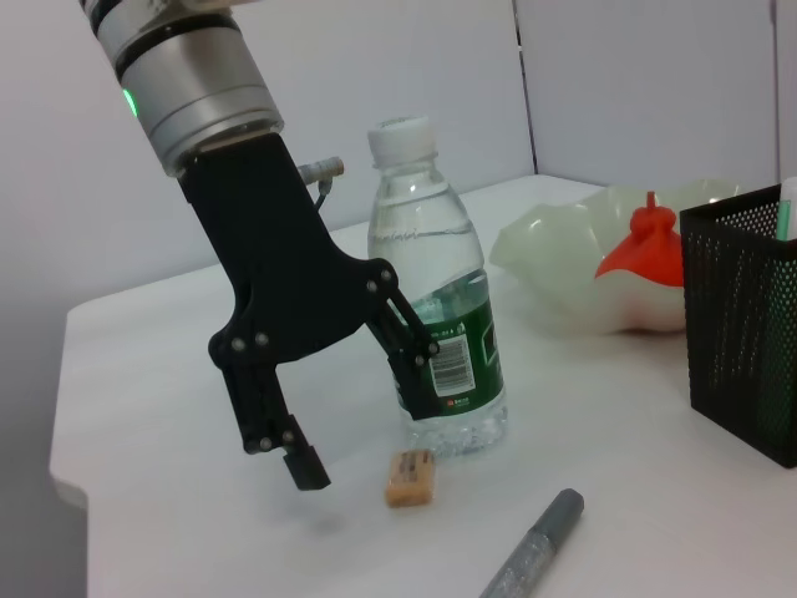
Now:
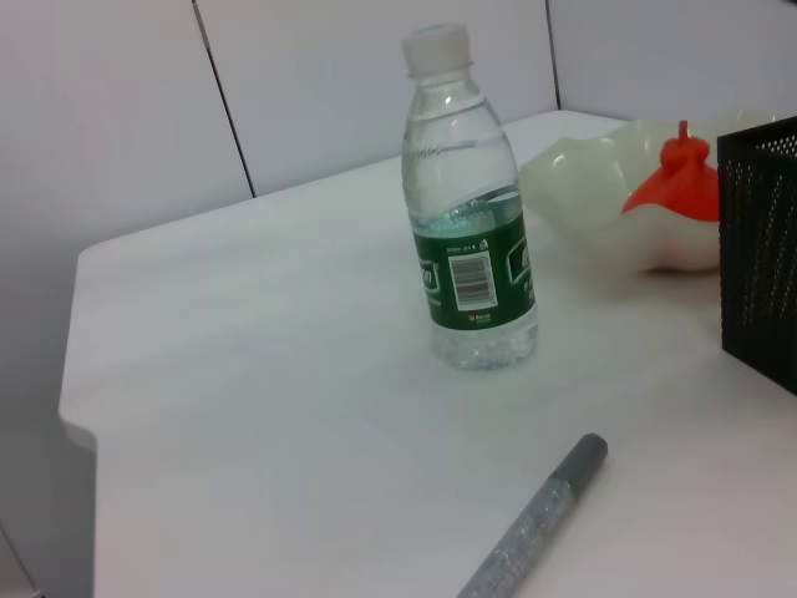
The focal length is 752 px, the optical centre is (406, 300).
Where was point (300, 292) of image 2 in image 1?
hidden
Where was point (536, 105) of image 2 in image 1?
[513, 170]
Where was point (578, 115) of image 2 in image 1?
[554, 179]
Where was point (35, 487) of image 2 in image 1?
[14, 546]
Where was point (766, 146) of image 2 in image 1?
[725, 219]
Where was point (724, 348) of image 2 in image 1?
[692, 406]
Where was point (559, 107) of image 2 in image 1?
[536, 172]
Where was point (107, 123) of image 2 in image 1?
[99, 185]
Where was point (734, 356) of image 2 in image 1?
[701, 413]
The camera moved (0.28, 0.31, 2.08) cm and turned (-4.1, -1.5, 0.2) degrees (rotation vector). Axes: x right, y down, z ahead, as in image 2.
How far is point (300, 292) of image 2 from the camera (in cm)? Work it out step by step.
Match in image 1: hidden, so can't triangulate
Depth: about 57.6 cm
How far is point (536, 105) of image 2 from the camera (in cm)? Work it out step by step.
Match in image 1: (513, 170)
Lens distortion: small
With the camera's turn undone = (513, 170) rotated by (4.1, 1.5, -0.2) degrees = (534, 113)
Disparity in y = 113 - 105 = 8 px, too small to triangulate
Depth: about 95.6 cm
